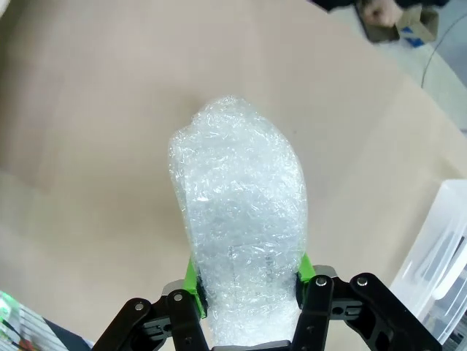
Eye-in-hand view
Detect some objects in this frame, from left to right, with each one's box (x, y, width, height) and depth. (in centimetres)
- clear plastic bin: [390, 180, 77, 170], 29.6 cm
- small cardboard box: [395, 5, 44, 43], 109.7 cm

